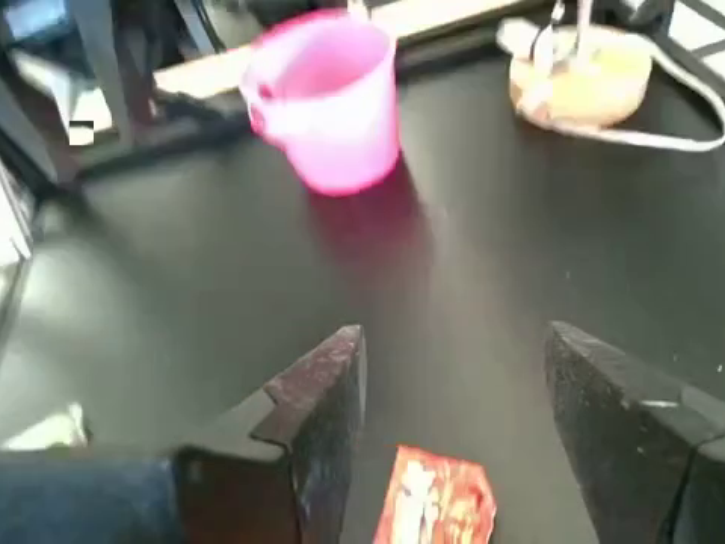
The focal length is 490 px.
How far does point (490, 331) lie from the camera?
36.5cm

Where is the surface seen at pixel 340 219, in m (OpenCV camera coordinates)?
(-0.020, -0.050, 0.473)

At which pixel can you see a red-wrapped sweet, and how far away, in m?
(438, 499), 0.294 m

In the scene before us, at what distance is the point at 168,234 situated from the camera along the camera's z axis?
51.7 centimetres

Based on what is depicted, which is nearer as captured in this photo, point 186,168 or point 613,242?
point 613,242

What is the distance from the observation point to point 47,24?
0.797 feet

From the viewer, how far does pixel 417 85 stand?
57.8cm

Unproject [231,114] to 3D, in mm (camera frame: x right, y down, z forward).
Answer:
(-154, -188, 595)

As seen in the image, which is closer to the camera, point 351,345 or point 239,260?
point 351,345

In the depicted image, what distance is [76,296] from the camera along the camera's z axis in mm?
492

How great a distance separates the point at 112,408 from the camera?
40.4 cm

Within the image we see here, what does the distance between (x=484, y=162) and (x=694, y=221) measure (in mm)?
192

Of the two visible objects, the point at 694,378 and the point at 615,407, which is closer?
the point at 615,407

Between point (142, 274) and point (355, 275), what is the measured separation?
0.215 m

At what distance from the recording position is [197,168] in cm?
57.5

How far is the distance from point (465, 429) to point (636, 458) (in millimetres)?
271

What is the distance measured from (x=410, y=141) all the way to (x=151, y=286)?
0.965ft

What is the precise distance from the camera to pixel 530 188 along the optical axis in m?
0.440
